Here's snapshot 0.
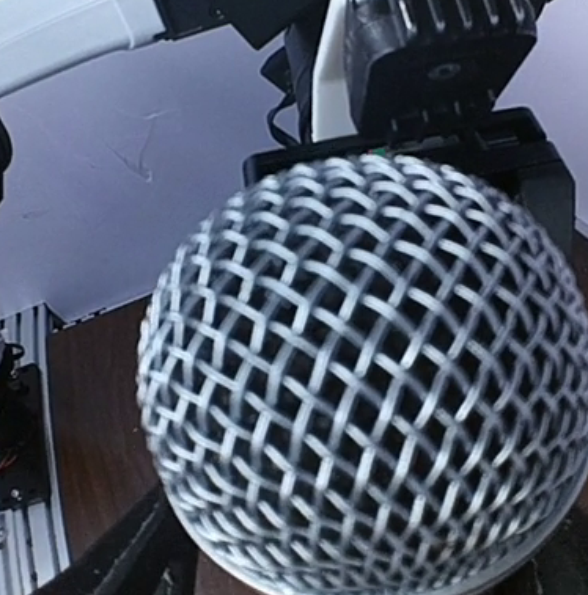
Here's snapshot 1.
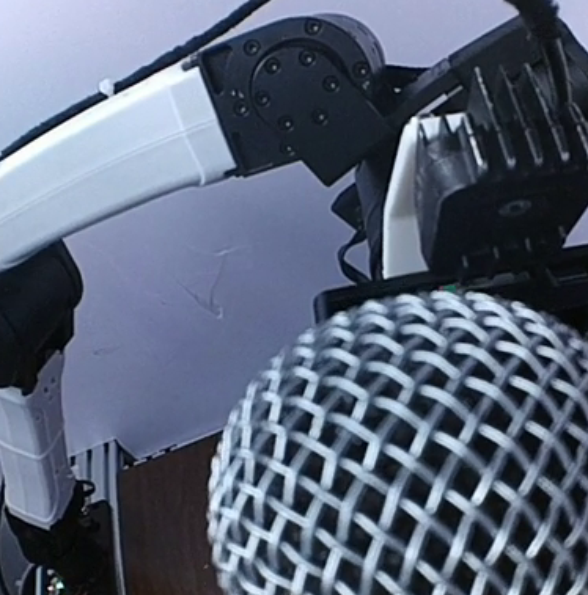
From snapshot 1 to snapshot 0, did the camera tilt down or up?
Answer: Down
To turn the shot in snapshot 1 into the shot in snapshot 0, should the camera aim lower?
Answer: Yes
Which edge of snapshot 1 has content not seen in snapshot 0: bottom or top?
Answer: Top
